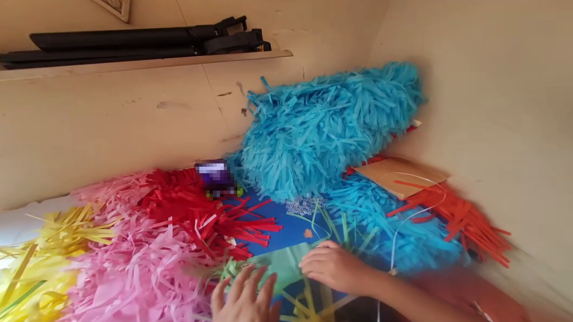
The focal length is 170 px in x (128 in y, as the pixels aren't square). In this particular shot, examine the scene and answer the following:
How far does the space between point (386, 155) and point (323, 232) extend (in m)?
0.403

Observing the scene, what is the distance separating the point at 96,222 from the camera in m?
0.410

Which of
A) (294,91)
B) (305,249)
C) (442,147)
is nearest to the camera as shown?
(305,249)

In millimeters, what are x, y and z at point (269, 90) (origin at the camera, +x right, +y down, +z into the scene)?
(-51, -267, 493)

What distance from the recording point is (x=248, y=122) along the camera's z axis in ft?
1.856

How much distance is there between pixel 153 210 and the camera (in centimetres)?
42.2

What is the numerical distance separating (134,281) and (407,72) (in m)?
0.809

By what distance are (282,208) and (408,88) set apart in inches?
20.72

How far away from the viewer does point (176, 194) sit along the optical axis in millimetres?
433

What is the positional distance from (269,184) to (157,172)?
358mm

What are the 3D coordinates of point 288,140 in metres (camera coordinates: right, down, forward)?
(0.005, -0.075, 0.487)

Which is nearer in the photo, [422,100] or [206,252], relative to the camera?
[206,252]

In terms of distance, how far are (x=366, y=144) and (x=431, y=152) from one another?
220mm

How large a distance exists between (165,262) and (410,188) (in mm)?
603

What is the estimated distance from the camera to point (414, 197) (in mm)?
475

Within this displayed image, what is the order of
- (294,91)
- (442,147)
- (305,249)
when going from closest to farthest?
(305,249)
(294,91)
(442,147)

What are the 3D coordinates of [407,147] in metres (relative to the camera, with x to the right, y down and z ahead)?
(0.377, -0.056, 0.549)

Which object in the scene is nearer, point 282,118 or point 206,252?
point 206,252

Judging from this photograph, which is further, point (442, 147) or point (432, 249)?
point (442, 147)

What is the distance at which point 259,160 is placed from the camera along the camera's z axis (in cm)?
50.0

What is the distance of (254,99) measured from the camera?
1.608 feet

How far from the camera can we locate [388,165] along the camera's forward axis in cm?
58.3

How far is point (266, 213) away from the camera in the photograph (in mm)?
461
